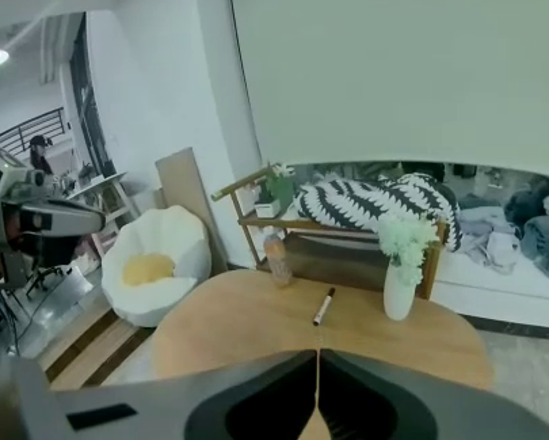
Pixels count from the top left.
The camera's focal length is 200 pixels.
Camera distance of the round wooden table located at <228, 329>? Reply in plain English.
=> The round wooden table located at <228, 329> lies at roughly 57.3 centimetres from the camera.
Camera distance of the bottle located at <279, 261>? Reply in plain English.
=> The bottle located at <279, 261> lies at roughly 63.3 centimetres from the camera.
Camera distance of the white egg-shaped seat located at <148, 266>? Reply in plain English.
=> The white egg-shaped seat located at <148, 266> lies at roughly 140.2 centimetres from the camera.
